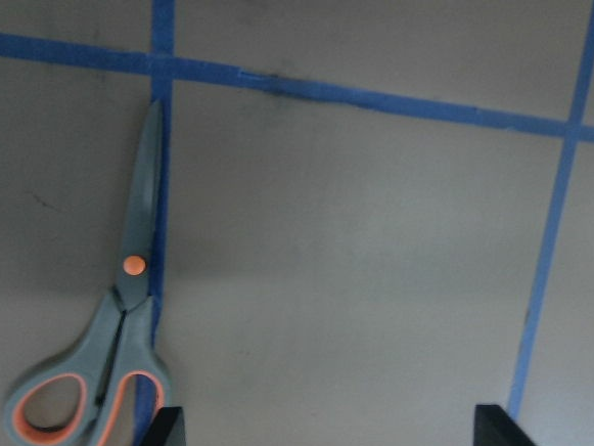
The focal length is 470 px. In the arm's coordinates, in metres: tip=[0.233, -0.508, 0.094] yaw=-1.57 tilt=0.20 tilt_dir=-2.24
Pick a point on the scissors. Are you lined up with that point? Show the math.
Scissors: at (112, 353)
Where the gripper would land: (282, 311)
Offset right in the picture ≈ -0.089 m
Offset up in the picture ≈ -0.015 m
Picture right, in the arm's axes = (cos(yaw), sin(yaw)) = (cos(-1.57), sin(-1.57)) = (0.001, -1.000)
Picture up, in the arm's axes = (-sin(yaw), cos(yaw)) = (1.000, 0.001)
Move = offset right * picture right + offset up * picture up = -0.089 * (0.001, -1.000) + (-0.015) * (1.000, 0.001) = (-0.015, 0.089) m
New position = tip + move = (0.233, -0.508) + (-0.015, 0.089) = (0.218, -0.419) m
Length of the move = sqrt((-0.015)^2 + 0.089^2) = 0.090 m
Lined up (within 0.02 m)? 0.090 >= 0.02, so no
